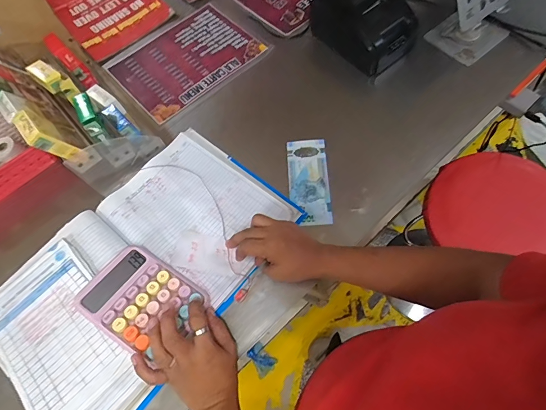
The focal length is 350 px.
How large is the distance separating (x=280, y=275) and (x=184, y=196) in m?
0.220

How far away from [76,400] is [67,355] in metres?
0.058

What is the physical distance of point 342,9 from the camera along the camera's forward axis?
2.004 ft

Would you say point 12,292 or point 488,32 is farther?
point 488,32

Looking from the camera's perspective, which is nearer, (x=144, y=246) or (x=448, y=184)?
(x=144, y=246)

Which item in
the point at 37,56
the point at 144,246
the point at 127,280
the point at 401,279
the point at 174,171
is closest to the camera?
the point at 401,279

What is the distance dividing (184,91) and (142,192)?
0.232m

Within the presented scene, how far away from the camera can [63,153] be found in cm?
53.1

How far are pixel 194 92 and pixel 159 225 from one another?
29.1 centimetres

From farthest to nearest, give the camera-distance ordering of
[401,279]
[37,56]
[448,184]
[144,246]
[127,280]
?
[448,184], [37,56], [144,246], [127,280], [401,279]

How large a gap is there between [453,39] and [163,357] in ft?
2.463

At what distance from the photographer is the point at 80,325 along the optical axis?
1.633ft

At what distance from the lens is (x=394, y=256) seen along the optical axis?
1.517 ft

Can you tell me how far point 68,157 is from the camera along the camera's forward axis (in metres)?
0.538

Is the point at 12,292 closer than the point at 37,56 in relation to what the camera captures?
Yes

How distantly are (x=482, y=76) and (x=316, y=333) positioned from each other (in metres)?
1.017

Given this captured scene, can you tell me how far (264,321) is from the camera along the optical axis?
0.527 meters

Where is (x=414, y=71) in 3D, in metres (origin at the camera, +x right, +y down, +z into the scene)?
(0.307, -0.290, 0.746)

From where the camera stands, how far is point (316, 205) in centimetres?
57.4

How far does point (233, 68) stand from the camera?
728mm

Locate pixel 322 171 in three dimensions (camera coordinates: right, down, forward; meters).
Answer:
(0.084, -0.057, 0.594)

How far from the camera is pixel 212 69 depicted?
73.1 centimetres

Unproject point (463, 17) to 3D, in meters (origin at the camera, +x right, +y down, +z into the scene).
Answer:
(0.347, -0.341, 0.621)
